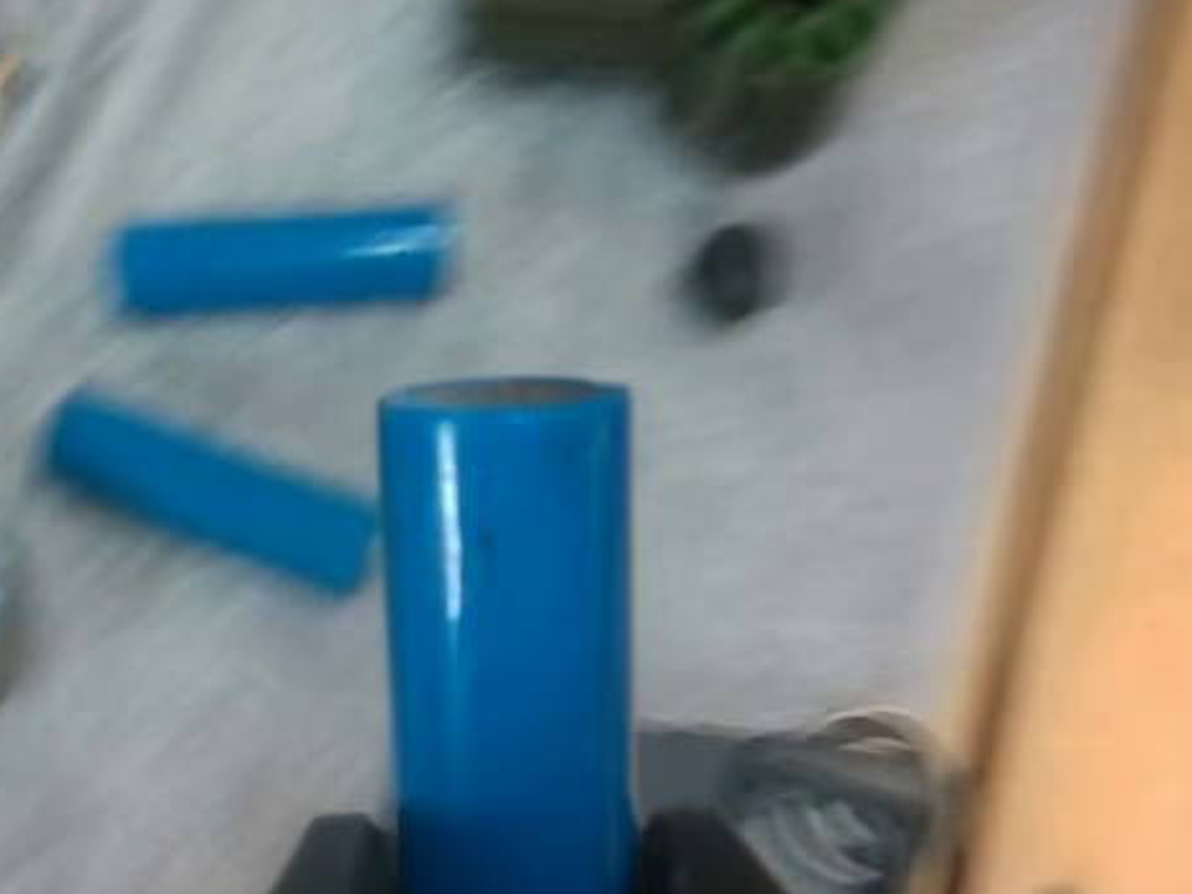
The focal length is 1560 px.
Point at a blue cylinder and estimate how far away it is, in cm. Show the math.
Pixel: (504, 473)
Edge pixels: (394, 711), (631, 708)
Span in the image = √((631 - 394)² + (711 - 708)²) = 237 px
Actual span ≈ 1.4 cm
Depth = focal length · actual span / span in the image = 1560 · 1.4 / 237 = 9.2 cm
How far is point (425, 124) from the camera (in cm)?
32.2
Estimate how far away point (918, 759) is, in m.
0.274
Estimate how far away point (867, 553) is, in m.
0.301
